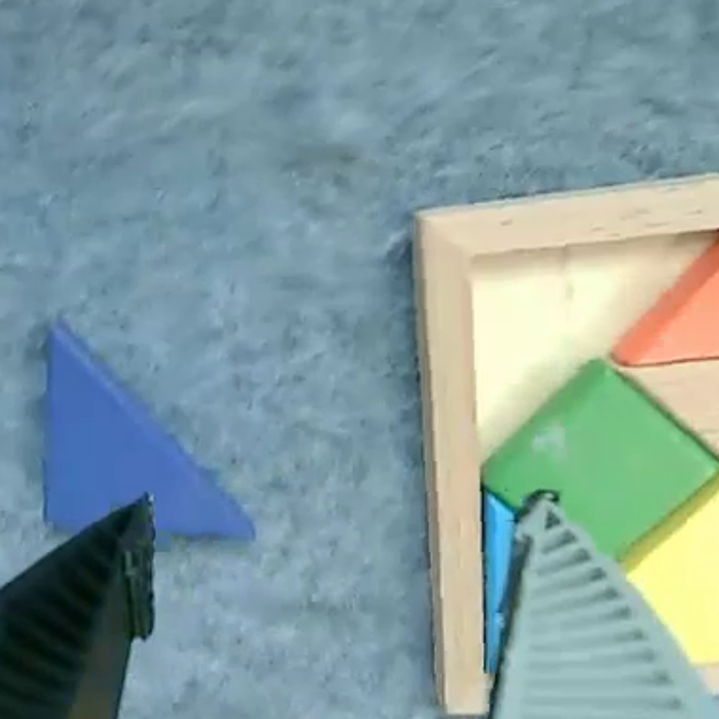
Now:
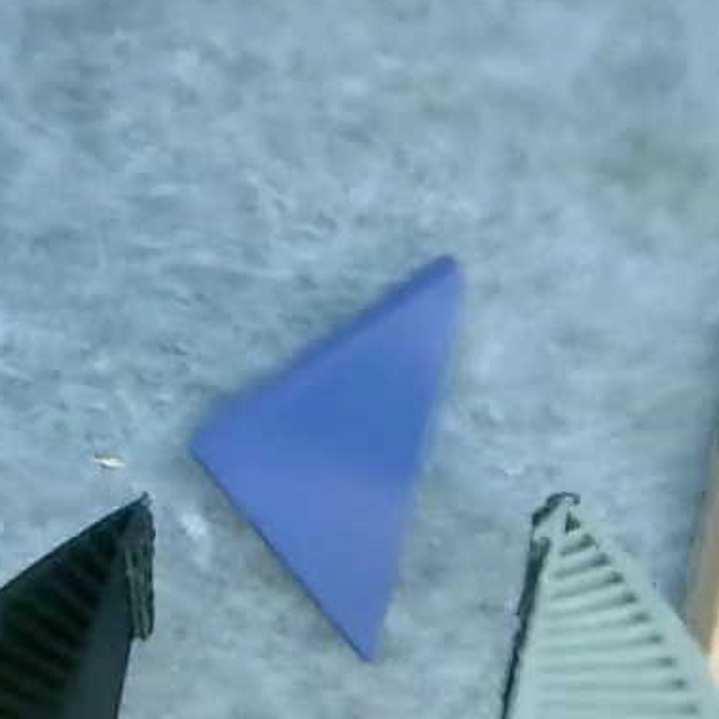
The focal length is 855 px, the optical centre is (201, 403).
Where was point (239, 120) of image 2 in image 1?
[28, 164]
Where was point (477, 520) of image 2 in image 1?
[256, 423]
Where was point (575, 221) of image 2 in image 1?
[270, 201]
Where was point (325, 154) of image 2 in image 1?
[90, 179]
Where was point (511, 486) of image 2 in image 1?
[274, 395]
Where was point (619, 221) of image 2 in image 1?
[300, 197]
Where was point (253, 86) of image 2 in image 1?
[31, 140]
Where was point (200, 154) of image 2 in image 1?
[6, 190]
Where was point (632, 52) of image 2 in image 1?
[278, 83]
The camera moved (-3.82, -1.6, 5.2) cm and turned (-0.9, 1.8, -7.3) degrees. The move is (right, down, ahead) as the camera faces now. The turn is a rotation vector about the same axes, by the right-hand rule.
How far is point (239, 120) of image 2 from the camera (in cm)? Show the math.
Match in image 1: (28, 164)
Lens distortion: small
With the camera's turn undone = (28, 164) rotated by (0.9, -1.8, 7.3) degrees = (32, 126)
Shift in x = 32 - 239 = -207 px
Pixels from centre = 32 - 201 = -169 px
Depth = (focal length · move right - pixels from centre · move ahead) / shift = (855 · (-3.82) - (-169) · 5.2) / (-207) = (-3266.1 - (-878.8)) / (-207) = -2387.3 / (-207) = 11.5 cm
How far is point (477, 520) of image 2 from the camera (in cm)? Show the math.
Match in image 1: (256, 423)
Lens distortion: small
With the camera's turn undone = (256, 423) rotated by (0.9, -1.8, 7.3) degrees = (227, 415)
Shift in x = 227 - 477 = -250 px
Pixels from centre = 227 - 201 = 26 px
Depth = (focal length · move right - pixels from centre · move ahead) / shift = (855 · (-3.82) - 26 · 5.2) / (-250) = (-3266.1 - 135.2) / (-250) = -3401.3 / (-250) = 13.6 cm
